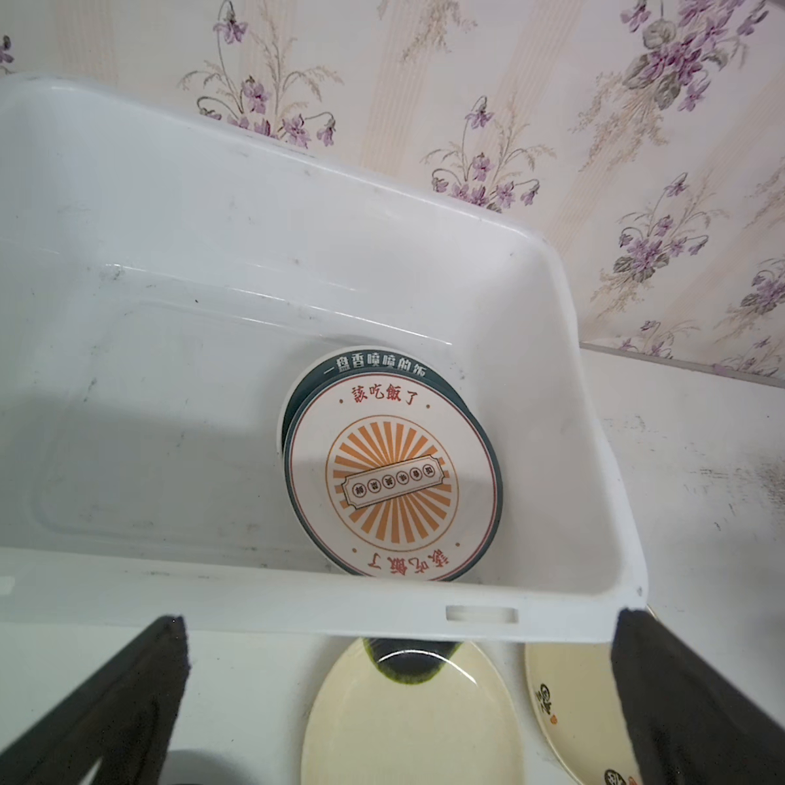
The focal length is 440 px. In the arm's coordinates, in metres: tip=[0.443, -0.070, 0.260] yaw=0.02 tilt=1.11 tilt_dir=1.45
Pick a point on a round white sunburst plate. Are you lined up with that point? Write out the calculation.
Round white sunburst plate: pixel (394, 486)
Going straight down, the gripper lands at: (290, 701)
Offset right in the image ≈ 0.058 m
Offset up in the image ≈ 0.131 m
Image right, in the arm's axes = (cos(yaw), sin(yaw)) = (cos(0.02), sin(0.02)) = (1.000, 0.020)
Image up, in the arm's axes = (-sin(yaw), cos(yaw)) = (-0.020, 1.000)
Move = offset right × image right + offset up × image up = 0.058 × (1.000, 0.020) + 0.131 × (-0.020, 1.000) = (0.055, 0.132) m
Target = tip + move = (0.443, -0.070) + (0.055, 0.132) = (0.498, 0.062) m
Distance to move = √(0.055² + 0.132²) = 0.143 m
Lined up (within 0.02 m)? 0.143 ≥ 0.02, so no
